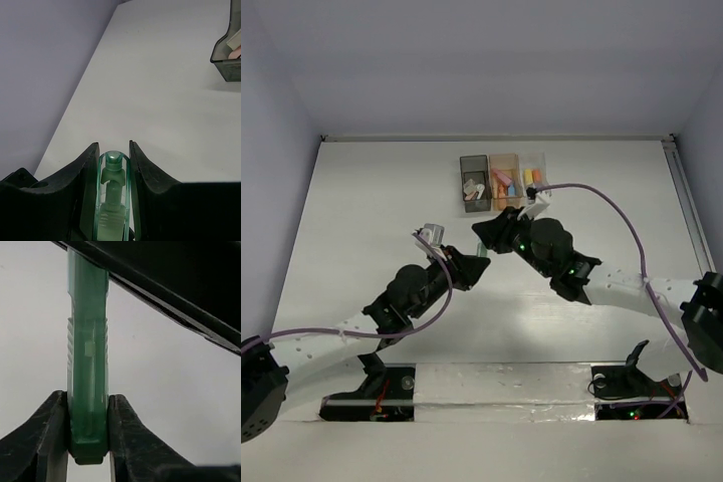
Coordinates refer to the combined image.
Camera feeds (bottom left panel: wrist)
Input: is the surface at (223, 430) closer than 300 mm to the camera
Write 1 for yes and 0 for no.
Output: 0
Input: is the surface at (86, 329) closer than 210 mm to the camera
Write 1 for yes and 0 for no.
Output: 1
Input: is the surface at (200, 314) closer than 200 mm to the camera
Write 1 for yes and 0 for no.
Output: 1
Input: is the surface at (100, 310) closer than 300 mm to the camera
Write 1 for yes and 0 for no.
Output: 1
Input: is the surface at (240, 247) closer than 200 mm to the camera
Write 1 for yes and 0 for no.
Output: 1
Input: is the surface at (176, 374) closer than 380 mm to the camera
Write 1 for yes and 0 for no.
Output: 0
